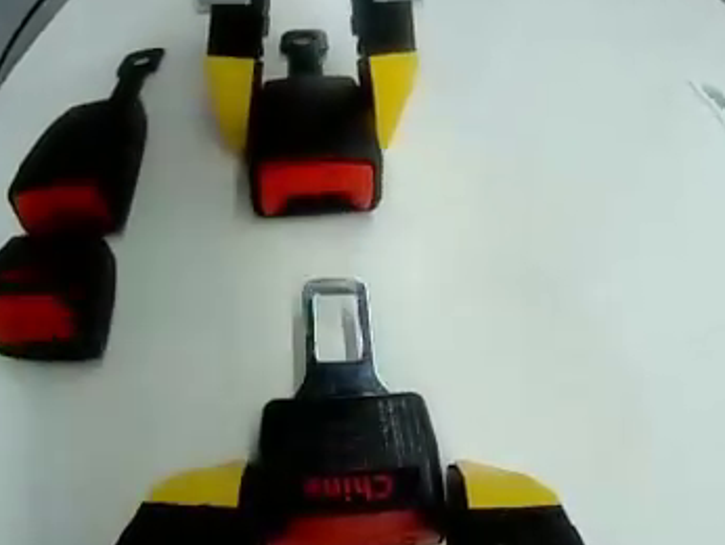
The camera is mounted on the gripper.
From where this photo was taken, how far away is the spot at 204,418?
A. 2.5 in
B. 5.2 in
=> B
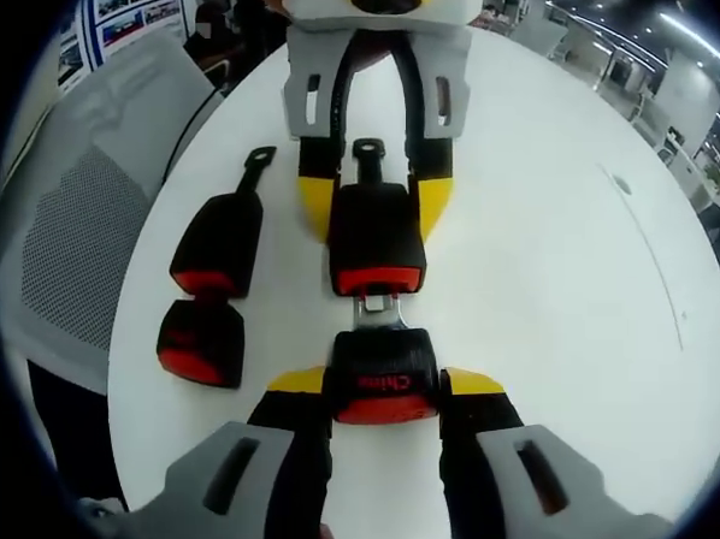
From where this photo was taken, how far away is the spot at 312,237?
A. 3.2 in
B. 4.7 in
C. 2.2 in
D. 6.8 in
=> D
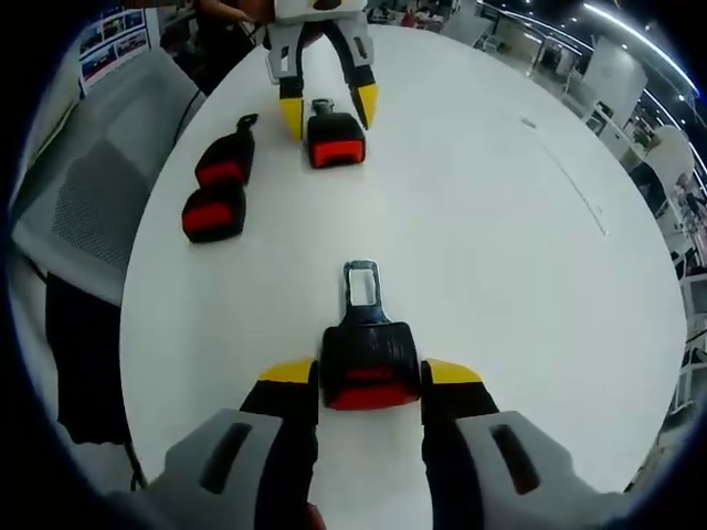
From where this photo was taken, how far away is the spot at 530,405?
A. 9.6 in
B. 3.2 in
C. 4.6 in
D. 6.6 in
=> C
